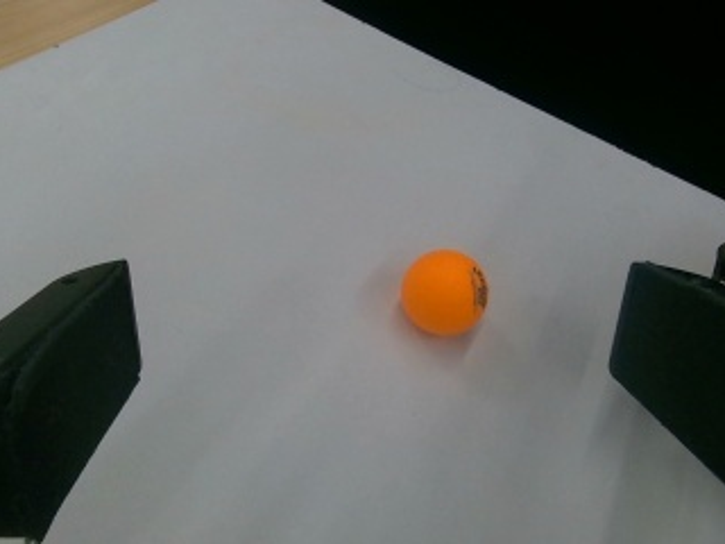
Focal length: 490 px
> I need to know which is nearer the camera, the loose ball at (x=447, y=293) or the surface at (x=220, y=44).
The loose ball at (x=447, y=293).
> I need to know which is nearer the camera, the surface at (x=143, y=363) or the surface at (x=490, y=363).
The surface at (x=143, y=363).
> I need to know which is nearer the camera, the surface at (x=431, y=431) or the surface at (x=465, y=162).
The surface at (x=431, y=431).
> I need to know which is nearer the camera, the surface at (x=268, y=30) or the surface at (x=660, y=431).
The surface at (x=660, y=431).
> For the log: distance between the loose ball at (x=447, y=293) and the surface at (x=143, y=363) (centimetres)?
13.4 centimetres.
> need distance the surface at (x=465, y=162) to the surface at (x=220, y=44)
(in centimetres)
19.1 centimetres.
